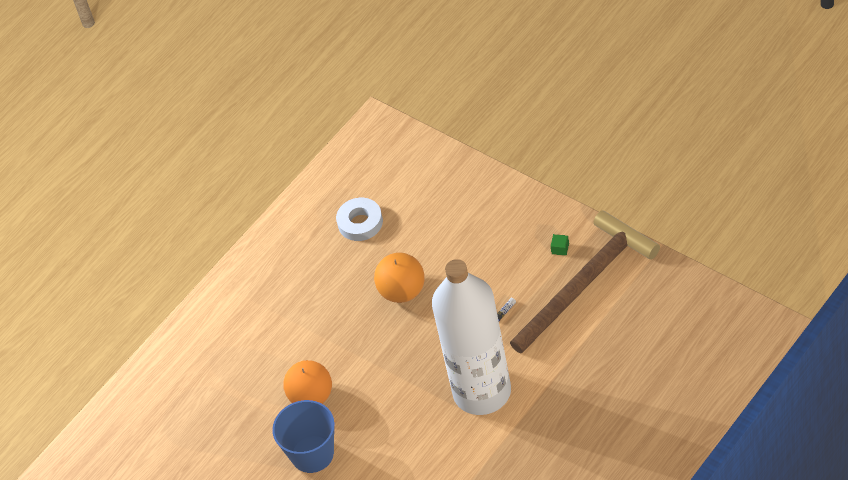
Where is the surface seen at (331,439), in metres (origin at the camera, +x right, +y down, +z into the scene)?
(-0.134, 0.289, 3.360)

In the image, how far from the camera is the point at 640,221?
4.60 metres

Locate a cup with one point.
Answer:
(306, 435)

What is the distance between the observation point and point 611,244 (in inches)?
139.71

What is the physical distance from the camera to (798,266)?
4.49 m

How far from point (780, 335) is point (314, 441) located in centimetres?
70.8

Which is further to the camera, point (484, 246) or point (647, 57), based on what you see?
point (647, 57)

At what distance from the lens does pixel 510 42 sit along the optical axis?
16.181 feet

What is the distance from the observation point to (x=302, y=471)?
3.41 m

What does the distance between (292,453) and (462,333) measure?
12.30 inches

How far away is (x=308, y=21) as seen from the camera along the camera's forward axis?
5.05 m

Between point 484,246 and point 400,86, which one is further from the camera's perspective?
point 400,86

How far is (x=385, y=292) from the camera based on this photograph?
11.580 feet

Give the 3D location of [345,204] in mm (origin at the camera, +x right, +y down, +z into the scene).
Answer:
(-124, -56, 3674)

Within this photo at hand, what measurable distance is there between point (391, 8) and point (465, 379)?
1.83 m

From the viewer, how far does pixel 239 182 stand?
480.3cm

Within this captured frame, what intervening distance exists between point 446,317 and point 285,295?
1.438 feet

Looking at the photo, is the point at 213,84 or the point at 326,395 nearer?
the point at 326,395
